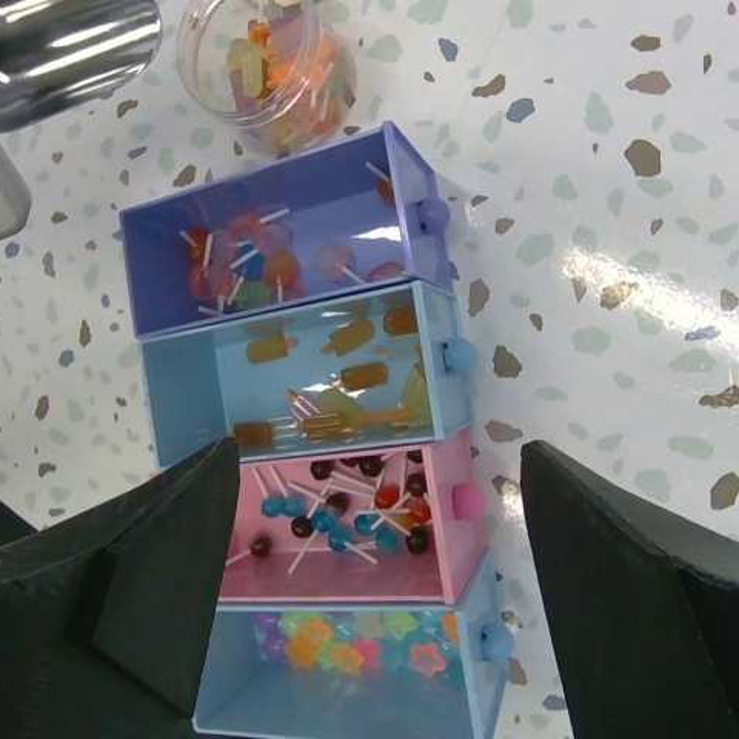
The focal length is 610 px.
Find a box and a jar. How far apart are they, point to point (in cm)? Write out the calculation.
Box: pixel (334, 196), depth ≈ 35.8 cm
Jar: pixel (267, 65), depth ≈ 34.1 cm
Gap across the image ≈ 7.9 cm
Depth gap = 35.8 - 34.1 = 1.7 cm
Straight-line distance = √(gap across the image² + depth gap²) = √(7.9² + 1.7²) = 8.1 cm
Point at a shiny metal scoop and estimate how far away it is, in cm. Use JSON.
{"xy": [30, 60], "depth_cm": 27.3}
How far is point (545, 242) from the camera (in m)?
0.329
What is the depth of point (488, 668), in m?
0.299
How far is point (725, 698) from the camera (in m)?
0.063
